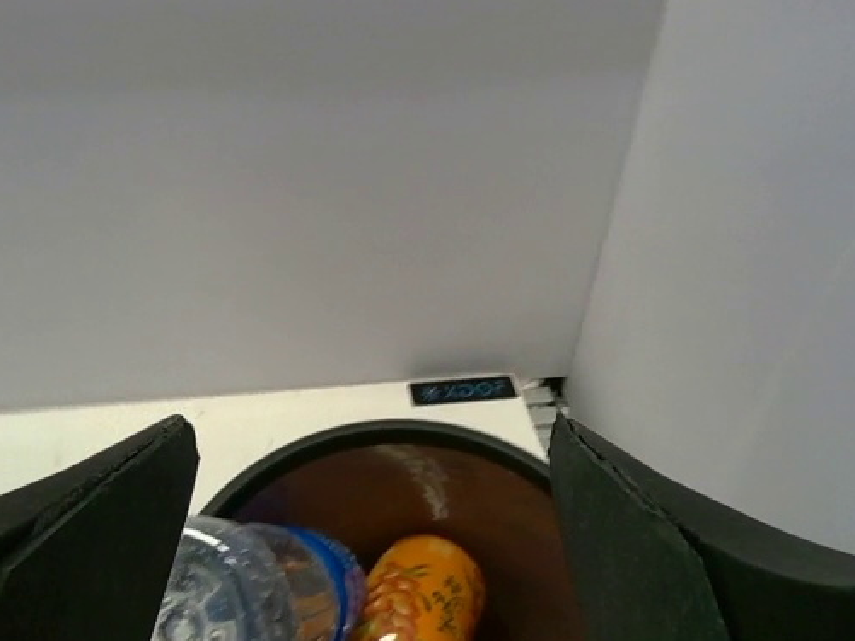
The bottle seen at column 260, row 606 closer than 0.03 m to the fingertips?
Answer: No.
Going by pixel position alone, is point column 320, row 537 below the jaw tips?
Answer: Yes.
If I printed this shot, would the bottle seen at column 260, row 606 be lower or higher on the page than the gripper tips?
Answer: Lower.
